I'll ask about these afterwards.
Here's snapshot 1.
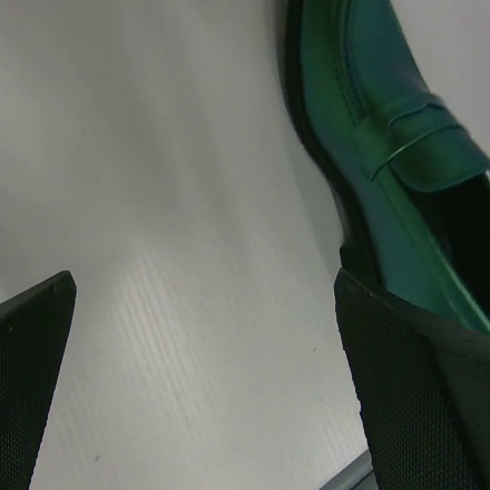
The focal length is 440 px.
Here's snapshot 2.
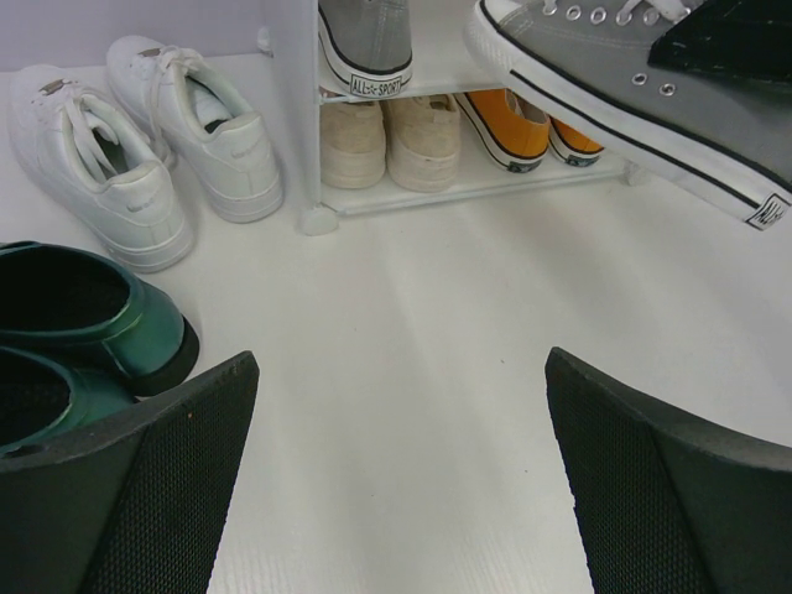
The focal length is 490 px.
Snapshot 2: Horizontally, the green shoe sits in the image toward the left.
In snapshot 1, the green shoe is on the right.
